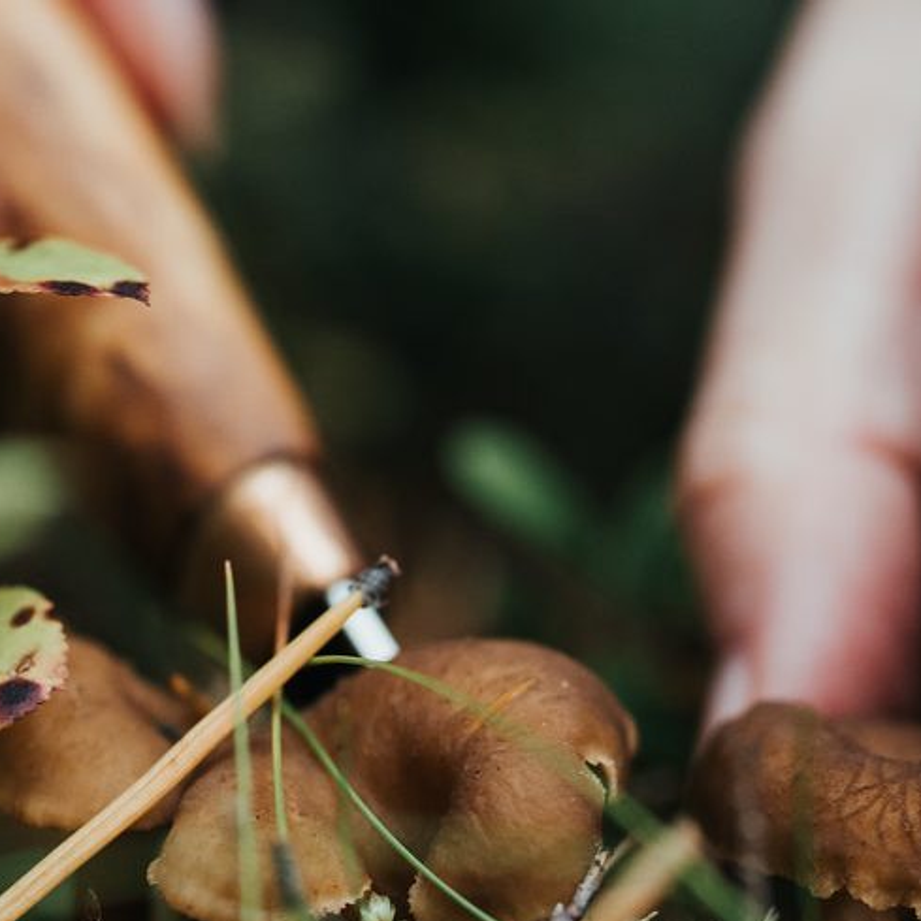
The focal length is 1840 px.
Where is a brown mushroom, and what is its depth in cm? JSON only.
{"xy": [428, 784], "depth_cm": 12.7}
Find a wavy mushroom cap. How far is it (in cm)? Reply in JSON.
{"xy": [863, 820], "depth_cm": 12.6}
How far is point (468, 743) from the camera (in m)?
0.124
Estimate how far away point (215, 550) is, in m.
0.152
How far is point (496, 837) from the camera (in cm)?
11.8
